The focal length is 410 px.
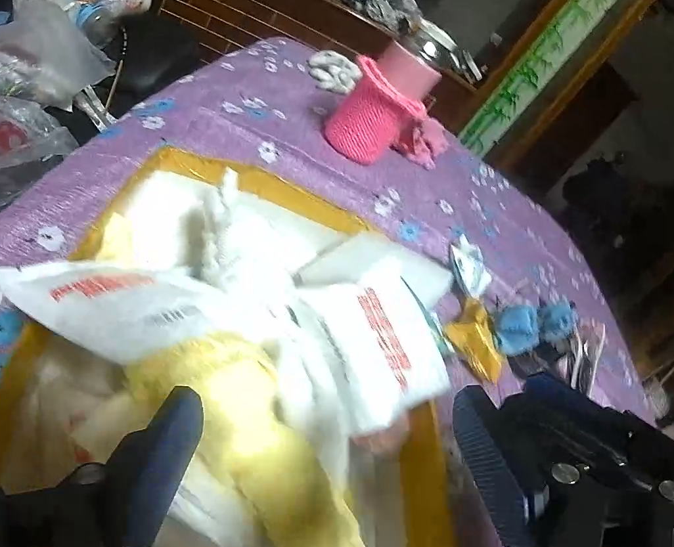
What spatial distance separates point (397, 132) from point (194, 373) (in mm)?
396

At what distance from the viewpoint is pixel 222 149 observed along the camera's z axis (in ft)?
1.056

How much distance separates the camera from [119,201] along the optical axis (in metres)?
0.201

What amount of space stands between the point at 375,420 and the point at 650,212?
12.695 ft

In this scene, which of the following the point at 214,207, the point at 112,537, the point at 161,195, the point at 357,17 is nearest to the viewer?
the point at 112,537

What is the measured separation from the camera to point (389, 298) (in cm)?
20.7

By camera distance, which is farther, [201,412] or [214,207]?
[214,207]

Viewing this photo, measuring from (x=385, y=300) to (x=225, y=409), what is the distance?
4.09 inches

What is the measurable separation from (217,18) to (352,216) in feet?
3.778

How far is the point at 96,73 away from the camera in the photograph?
69.2 centimetres

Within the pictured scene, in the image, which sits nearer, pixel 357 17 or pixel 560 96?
pixel 357 17

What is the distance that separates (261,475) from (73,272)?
0.103m

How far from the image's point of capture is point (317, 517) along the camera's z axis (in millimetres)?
126

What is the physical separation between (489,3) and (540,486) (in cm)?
152.6

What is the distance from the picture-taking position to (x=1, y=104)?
0.522 m

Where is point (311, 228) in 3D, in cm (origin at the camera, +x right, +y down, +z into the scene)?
(-1.9, -3.3, 29.5)

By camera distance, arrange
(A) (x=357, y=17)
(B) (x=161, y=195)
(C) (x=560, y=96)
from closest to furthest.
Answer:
(B) (x=161, y=195) → (A) (x=357, y=17) → (C) (x=560, y=96)

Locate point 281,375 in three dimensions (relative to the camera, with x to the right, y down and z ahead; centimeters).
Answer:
(-2.2, 4.0, 15.4)

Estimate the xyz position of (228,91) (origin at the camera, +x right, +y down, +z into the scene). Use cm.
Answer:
(-11.8, -20.2, 40.6)

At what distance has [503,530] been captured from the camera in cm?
7.1

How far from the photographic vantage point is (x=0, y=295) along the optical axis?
0.149m

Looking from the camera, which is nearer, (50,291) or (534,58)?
(50,291)

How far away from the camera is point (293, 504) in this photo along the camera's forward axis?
5.00 inches
